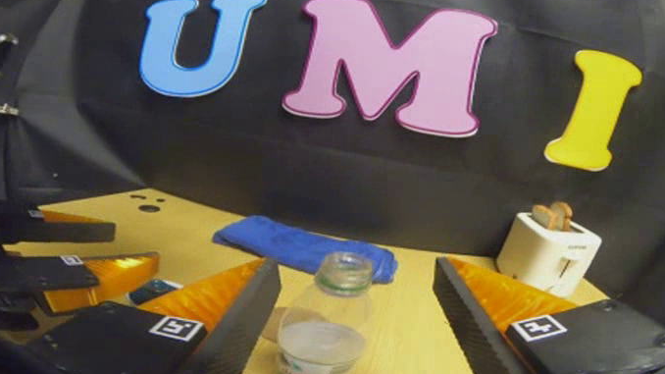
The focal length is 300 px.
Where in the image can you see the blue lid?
(154, 290)

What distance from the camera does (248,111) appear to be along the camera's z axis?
62.6cm

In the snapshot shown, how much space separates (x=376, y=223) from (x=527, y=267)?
351 millimetres

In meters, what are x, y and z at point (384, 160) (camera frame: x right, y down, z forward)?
(0.106, -0.060, 0.596)

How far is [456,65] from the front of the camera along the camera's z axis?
1.573ft

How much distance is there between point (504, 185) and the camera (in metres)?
0.553

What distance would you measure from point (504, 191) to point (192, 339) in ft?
2.096

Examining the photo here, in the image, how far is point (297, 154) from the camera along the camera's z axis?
0.636 meters

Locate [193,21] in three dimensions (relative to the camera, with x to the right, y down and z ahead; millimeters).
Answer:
(-362, -455, 559)

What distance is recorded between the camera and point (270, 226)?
668mm

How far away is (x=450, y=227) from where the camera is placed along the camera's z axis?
62.4 centimetres

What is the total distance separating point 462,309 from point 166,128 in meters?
0.778

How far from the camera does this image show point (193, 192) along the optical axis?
0.760 metres

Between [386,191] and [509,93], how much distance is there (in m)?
0.349

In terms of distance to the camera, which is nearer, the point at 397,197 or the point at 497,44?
the point at 497,44

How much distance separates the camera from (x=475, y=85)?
491mm

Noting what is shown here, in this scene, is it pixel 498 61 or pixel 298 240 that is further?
pixel 298 240

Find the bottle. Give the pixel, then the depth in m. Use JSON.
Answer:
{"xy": [321, 334], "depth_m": 0.184}
